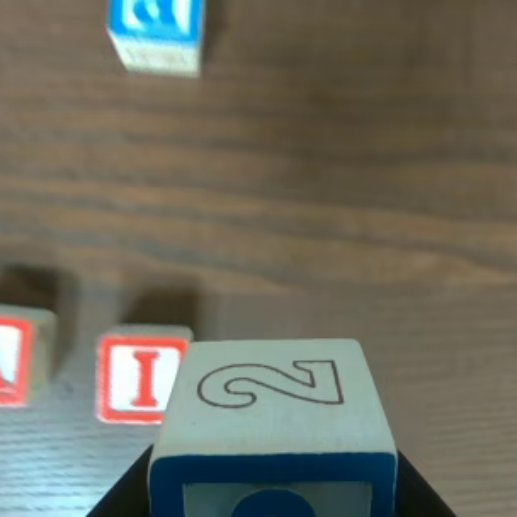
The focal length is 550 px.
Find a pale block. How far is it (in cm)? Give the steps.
Position in the image: (272, 460)
Endpoints: (152, 460), (395, 460)
Span in the image = 395 − 152 = 243 px
Real span ≈ 3.1 cm
Depth = focal length × real span / span in the image = 550 × 3.1 / 243 = 7.0 cm
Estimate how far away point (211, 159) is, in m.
0.218
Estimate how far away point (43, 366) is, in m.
0.201
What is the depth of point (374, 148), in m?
0.224
